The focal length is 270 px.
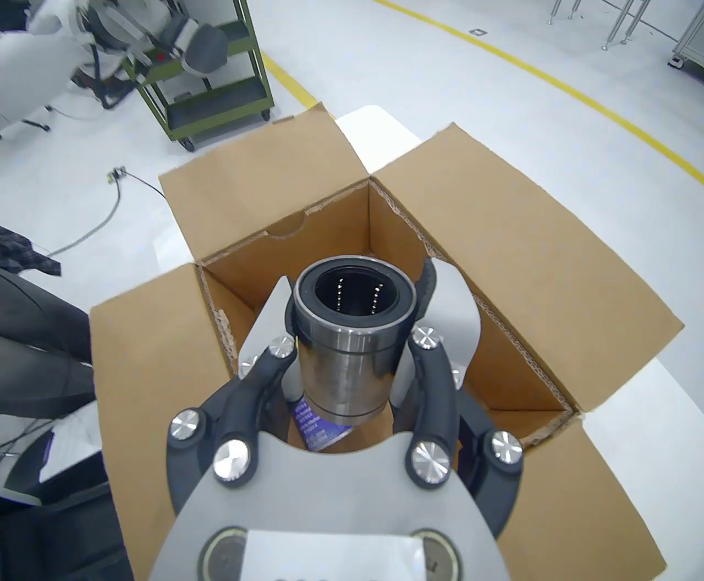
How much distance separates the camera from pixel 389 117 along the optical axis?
2.016 feet

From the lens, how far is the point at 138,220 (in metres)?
1.35

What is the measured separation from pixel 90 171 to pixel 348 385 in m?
2.32

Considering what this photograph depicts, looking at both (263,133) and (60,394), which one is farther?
(60,394)

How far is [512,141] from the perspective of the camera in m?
1.46

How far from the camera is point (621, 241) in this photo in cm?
112.4

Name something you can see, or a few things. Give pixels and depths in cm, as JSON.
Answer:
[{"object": "steel cylinder bearing", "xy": [353, 341], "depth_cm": 9.2}, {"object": "green cart", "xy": [219, 94], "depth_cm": 155.3}]

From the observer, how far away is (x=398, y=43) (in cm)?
206.7

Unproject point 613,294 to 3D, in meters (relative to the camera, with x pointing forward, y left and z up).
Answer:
(0.207, -0.233, -0.008)

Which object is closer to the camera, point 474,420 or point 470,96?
point 474,420

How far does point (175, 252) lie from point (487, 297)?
1.748ft

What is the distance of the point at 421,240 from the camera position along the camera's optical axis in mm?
274

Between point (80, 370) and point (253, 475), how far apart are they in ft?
3.03

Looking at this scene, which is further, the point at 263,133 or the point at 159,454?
the point at 263,133

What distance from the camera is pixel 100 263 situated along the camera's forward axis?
123.7cm

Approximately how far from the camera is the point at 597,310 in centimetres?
20.6

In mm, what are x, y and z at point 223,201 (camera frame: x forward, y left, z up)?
(307, 141, 99)

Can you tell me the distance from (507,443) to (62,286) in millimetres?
1787
